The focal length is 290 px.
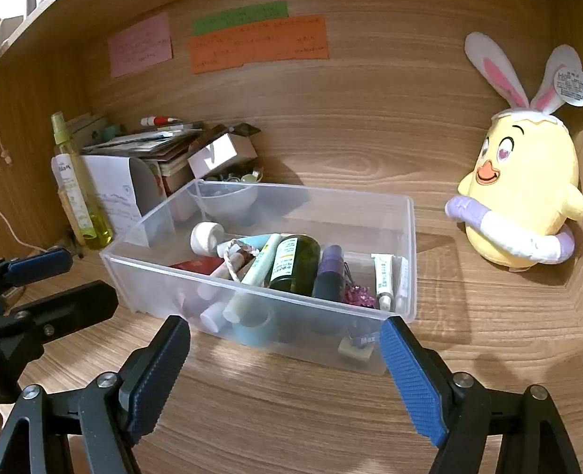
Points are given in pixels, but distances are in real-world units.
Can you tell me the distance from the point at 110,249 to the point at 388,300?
0.840ft

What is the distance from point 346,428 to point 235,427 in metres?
0.076

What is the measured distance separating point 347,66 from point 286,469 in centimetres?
41.7

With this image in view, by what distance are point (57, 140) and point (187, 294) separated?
314 mm

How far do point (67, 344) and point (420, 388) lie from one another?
0.324 meters

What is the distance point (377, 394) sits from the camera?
18.2 centimetres

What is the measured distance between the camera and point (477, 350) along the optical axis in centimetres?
19.6

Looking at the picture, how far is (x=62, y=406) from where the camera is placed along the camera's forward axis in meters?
0.055

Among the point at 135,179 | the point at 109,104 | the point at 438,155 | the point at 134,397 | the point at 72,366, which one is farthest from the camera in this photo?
the point at 109,104

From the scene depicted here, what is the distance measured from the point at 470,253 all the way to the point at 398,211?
11.9 centimetres

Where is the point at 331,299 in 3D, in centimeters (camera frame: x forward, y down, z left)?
(20.7, 4.5, -2.9)

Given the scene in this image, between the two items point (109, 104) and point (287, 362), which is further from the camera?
point (109, 104)

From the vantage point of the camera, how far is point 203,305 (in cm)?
21.2

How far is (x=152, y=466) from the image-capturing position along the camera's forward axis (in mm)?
136

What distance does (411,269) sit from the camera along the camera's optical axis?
0.599 ft

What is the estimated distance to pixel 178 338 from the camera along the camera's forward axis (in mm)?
99

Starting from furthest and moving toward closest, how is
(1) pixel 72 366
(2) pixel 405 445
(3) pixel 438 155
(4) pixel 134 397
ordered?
1. (3) pixel 438 155
2. (1) pixel 72 366
3. (2) pixel 405 445
4. (4) pixel 134 397

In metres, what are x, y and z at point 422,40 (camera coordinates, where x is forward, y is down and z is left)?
(0.276, -0.247, -0.165)

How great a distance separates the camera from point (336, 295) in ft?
0.689

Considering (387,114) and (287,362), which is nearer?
(287,362)

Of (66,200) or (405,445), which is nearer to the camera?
(405,445)

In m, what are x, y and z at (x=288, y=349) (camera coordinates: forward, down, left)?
(0.209, 0.085, 0.002)

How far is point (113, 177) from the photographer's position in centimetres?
32.9
